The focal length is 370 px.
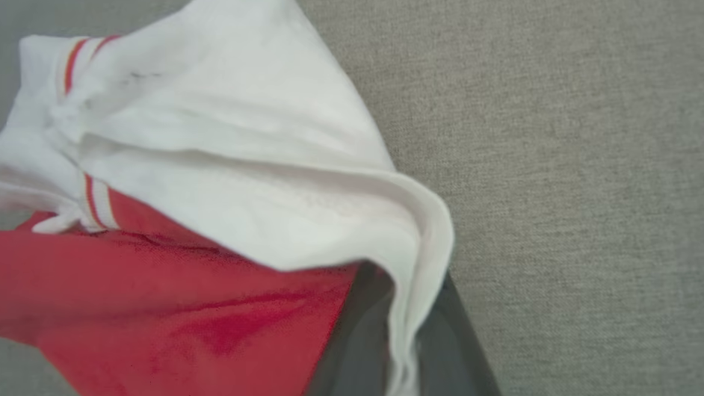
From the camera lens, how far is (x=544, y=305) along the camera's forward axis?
123mm

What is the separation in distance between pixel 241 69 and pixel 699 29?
0.182 m

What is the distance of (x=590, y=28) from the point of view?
14.9cm

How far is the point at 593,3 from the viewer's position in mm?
152

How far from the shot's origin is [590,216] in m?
0.126

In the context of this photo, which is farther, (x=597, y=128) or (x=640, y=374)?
(x=597, y=128)

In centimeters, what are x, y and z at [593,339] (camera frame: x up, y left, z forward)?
(-4.8, -8.2, 11.5)

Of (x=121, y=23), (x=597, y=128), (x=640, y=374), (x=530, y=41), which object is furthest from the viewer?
(x=121, y=23)

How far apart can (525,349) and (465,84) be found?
0.110 metres

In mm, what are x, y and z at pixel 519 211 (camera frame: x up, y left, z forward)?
(-5, -64, 134)

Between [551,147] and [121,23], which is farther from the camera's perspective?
[121,23]

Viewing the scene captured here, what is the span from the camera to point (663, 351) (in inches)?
4.25

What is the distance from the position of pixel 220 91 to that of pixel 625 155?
146 mm

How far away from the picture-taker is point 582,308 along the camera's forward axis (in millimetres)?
119

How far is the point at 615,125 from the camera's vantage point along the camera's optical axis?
0.132 meters

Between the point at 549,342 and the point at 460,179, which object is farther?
the point at 460,179

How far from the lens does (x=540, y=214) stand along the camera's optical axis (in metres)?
0.131

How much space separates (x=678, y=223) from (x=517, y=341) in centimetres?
7.0

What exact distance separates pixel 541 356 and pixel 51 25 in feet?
1.315

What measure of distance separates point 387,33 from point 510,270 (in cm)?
12.8

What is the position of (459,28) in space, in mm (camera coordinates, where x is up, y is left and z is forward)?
(81, -52, 170)

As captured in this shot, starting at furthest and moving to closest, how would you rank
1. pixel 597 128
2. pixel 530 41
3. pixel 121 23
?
pixel 121 23 > pixel 530 41 > pixel 597 128

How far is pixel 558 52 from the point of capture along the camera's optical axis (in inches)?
5.88
